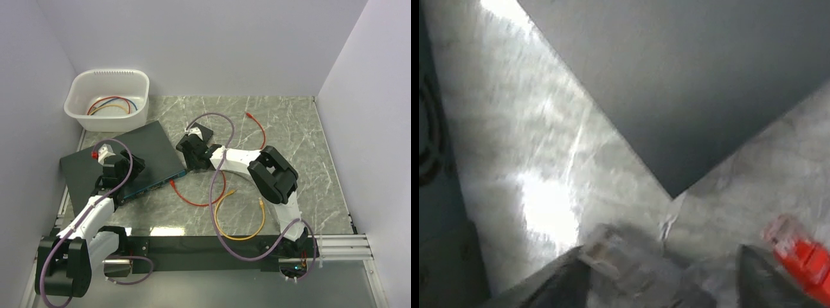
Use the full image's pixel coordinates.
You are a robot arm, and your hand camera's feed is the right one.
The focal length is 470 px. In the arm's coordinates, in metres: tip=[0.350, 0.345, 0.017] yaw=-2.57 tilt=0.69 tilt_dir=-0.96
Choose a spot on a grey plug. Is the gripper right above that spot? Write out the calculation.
Grey plug: at (646, 275)
Spot straight below the gripper: (661, 258)
Error right in the image ~ -0.004 m
Error up in the image ~ -0.001 m
Image right, in the arm's axes = (cos(yaw), sin(yaw)) = (cos(-2.57), sin(-2.57)) = (-0.841, -0.541)
Image up, in the arm's axes = (-sin(yaw), cos(yaw)) = (0.541, -0.841)
Move = error right * image right + error up * image up = -0.004 * (-0.841, -0.541) + (-0.001) * (0.541, -0.841) = (0.003, 0.003) m
Target = tip + move = (0.350, 0.345) + (0.003, 0.003) = (0.353, 0.348) m
Length of the move = sqrt(0.003**2 + 0.003**2) = 0.004 m
Lined up (within 0.02 m)? 0.004 < 0.02, so yes
